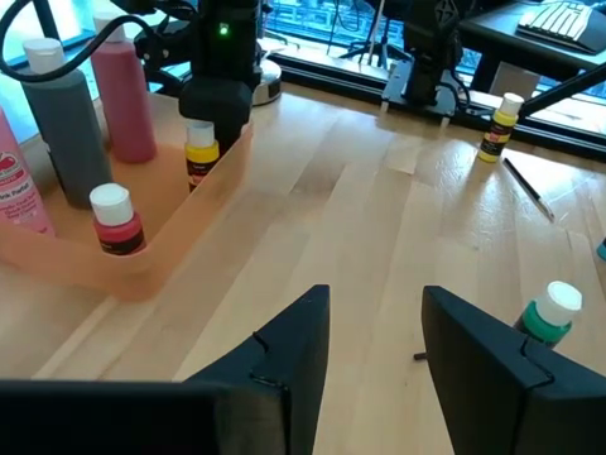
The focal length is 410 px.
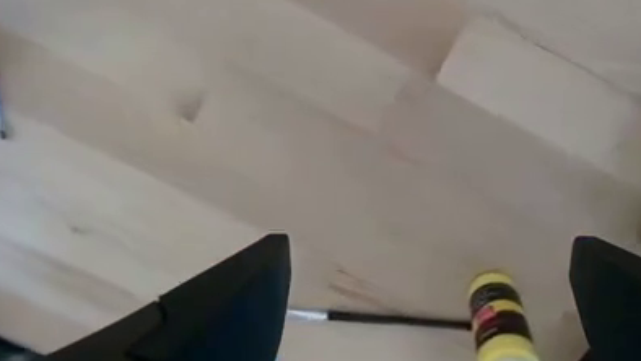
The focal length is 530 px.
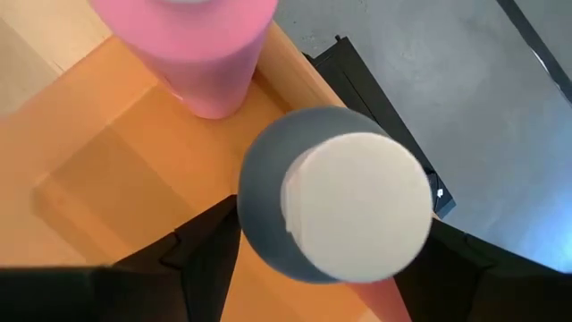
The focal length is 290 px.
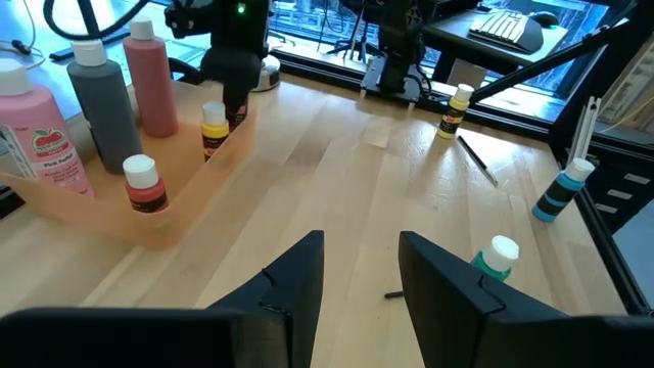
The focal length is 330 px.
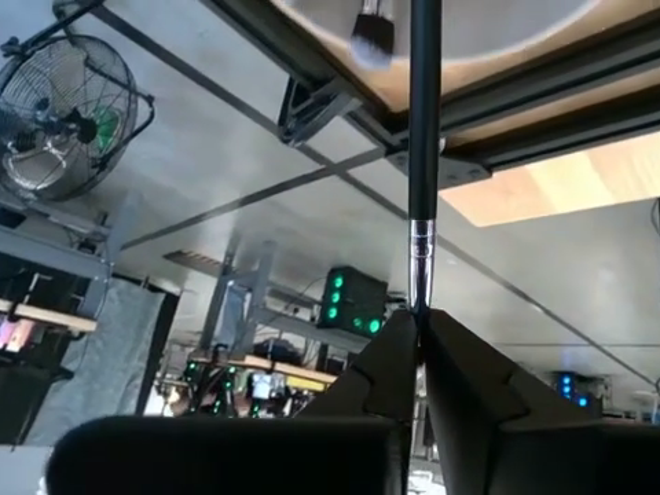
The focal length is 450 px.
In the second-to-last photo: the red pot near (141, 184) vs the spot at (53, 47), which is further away the spot at (53, 47)
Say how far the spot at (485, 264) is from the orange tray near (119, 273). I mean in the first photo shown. roughly 36.6 cm
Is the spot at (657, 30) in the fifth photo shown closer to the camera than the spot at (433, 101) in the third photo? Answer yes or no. yes
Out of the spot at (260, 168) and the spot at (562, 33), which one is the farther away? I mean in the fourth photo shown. the spot at (562, 33)
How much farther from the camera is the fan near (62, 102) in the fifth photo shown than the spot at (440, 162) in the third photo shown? 28.8 cm
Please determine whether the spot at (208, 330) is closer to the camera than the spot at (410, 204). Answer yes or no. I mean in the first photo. yes
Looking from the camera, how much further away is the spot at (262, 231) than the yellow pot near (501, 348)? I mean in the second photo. roughly 8.0 cm
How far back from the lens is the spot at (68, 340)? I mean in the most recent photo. roughly 265.1 cm
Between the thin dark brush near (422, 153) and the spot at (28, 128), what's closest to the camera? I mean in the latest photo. the thin dark brush near (422, 153)
